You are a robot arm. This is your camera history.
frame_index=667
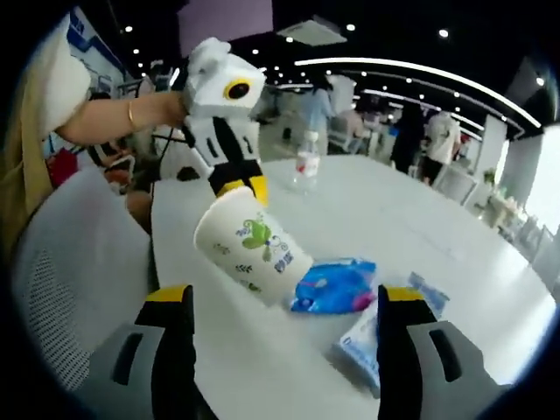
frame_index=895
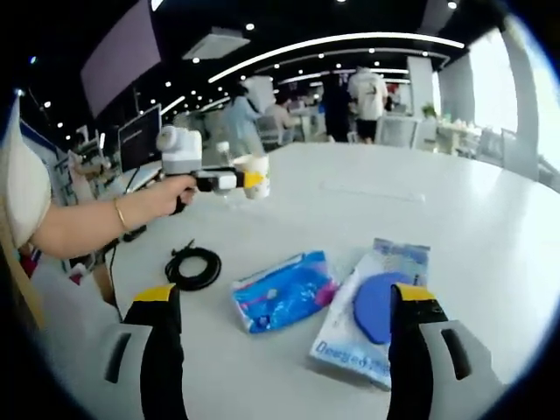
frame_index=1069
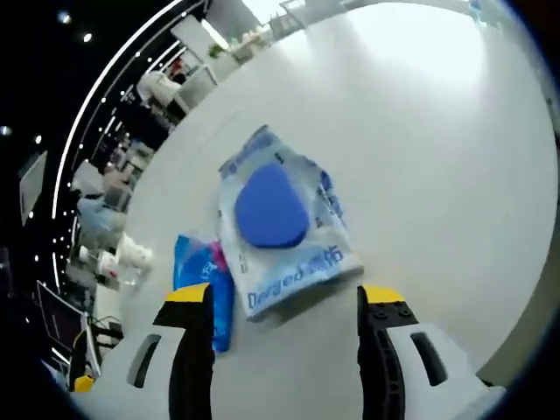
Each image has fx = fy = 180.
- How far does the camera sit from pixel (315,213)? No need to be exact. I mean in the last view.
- I'd estimate 158 mm.
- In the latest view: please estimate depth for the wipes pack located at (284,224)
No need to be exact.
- Depth: 164 mm.
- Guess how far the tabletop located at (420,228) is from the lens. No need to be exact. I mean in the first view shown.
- I'd estimate 427 mm.
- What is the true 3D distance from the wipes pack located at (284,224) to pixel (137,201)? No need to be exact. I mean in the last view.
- They're about 797 mm apart.
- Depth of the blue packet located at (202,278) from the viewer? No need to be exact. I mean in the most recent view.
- Depth: 180 mm.
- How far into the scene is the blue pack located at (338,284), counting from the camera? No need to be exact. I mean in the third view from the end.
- Maybe 235 mm.
